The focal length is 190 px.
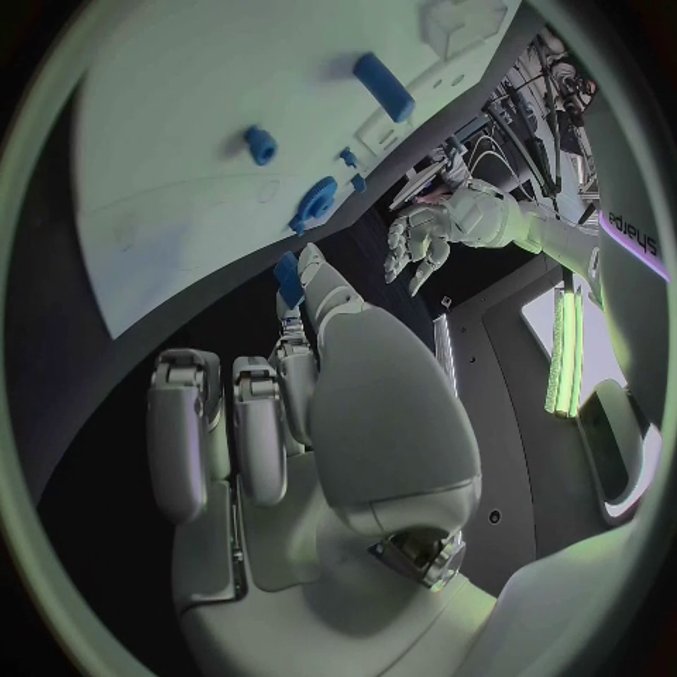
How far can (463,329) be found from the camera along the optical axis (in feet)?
7.529

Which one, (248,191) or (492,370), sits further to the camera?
(492,370)

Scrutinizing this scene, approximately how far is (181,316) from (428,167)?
5.966 feet

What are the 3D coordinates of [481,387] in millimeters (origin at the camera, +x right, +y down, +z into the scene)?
(1542, 409, 1596)

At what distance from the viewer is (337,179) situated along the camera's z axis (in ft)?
0.792

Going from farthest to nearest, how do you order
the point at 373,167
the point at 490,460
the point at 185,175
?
the point at 490,460, the point at 373,167, the point at 185,175

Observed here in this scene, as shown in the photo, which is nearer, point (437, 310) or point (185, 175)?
point (185, 175)

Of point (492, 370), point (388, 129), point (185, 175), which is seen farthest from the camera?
point (492, 370)

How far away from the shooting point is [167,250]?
99mm

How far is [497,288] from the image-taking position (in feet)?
7.162

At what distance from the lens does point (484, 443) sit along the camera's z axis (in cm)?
124.6

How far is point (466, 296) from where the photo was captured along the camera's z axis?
2608mm

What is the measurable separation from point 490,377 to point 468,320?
94.2 centimetres

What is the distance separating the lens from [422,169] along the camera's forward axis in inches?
49.85

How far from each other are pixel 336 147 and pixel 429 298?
10.444 ft

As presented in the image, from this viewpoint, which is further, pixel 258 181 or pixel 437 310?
pixel 437 310

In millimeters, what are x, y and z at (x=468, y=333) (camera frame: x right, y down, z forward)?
(1816, -46, 2164)

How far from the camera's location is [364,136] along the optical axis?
15.8cm

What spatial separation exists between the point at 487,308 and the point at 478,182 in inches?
106.42

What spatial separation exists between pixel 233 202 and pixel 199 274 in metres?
0.089

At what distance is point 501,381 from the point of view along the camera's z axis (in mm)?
1441

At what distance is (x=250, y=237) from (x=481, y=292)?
3.313 metres

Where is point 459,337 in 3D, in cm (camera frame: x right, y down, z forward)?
(172.8, -0.1, 227.5)
